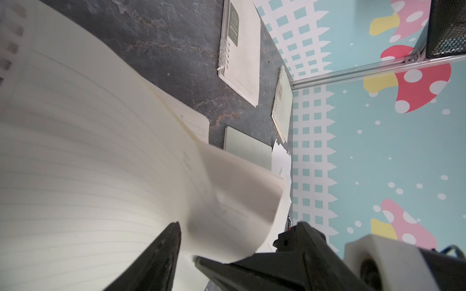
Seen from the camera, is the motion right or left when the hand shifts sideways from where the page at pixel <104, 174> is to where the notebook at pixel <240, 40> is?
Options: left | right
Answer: right
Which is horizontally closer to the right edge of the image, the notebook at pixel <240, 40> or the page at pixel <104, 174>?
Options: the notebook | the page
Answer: the notebook
